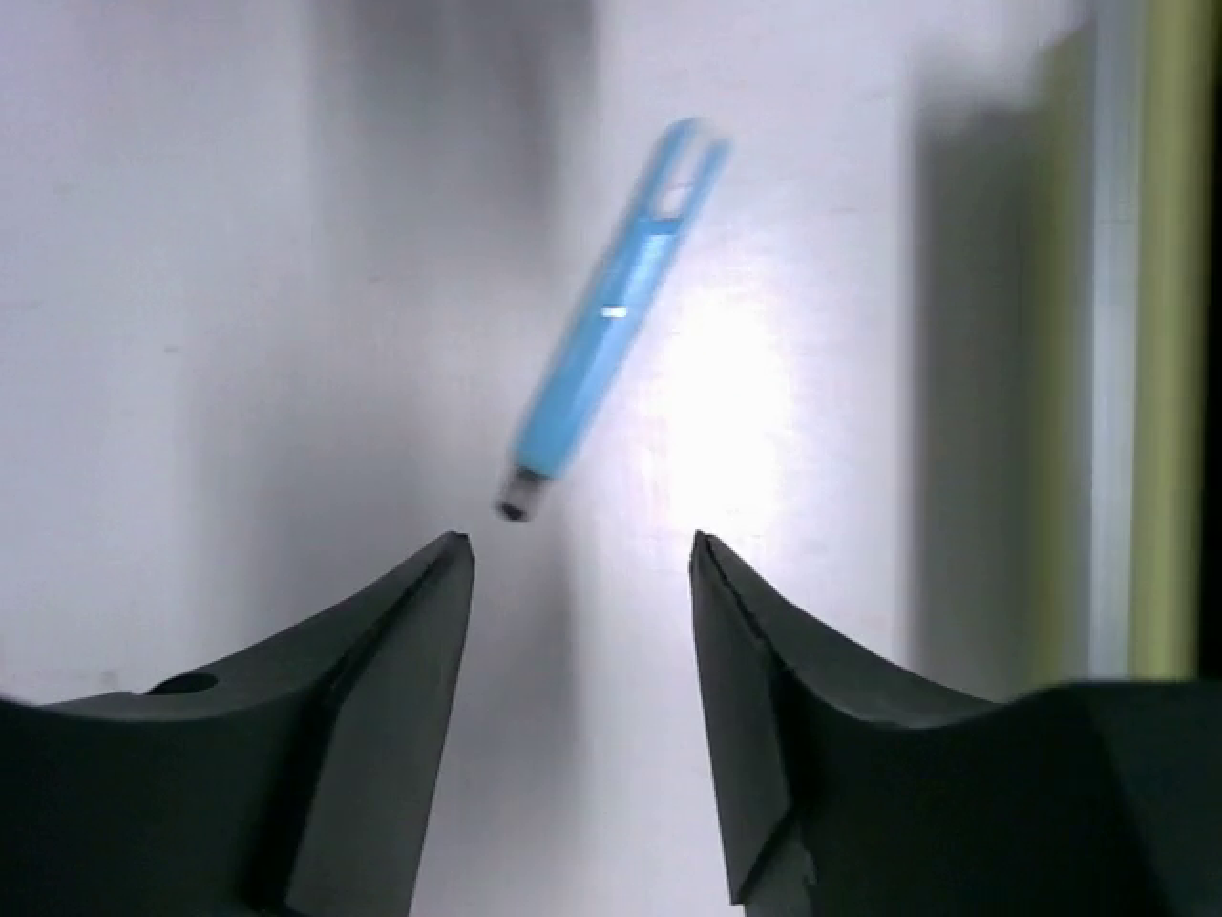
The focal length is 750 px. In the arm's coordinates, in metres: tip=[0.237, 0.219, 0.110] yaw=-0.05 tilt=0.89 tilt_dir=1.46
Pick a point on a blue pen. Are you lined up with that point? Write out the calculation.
Blue pen: pixel (669, 199)
Spot straight below the gripper: (568, 520)
Gap right in the image ≈ 0.031 m
Gap up in the image ≈ 0.105 m
Image right, in the arm's axes = (cos(yaw), sin(yaw)) = (cos(-0.05), sin(-0.05)) = (0.999, -0.050)
Image up, in the arm's axes = (-sin(yaw), cos(yaw)) = (0.050, 0.999)
Move = gap right × image right + gap up × image up = 0.031 × (0.999, -0.050) + 0.105 × (0.050, 0.999) = (0.036, 0.103) m
New position = tip + move = (0.237, 0.219) + (0.036, 0.103) = (0.273, 0.322) m
Distance to move = √(0.036² + 0.103²) = 0.109 m
Lined up (within 0.02 m)? 0.109 ≥ 0.02, so no
